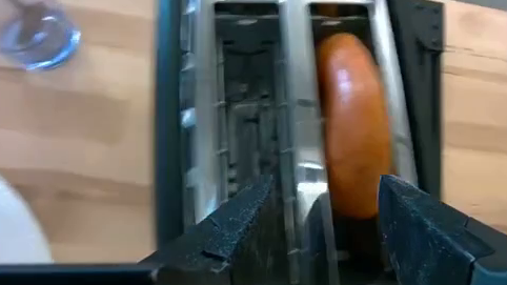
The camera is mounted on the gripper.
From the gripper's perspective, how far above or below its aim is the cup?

Up by 4.4 cm.

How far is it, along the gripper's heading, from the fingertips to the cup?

Approximately 21.7 cm.

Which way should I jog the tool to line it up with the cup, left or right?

Left.

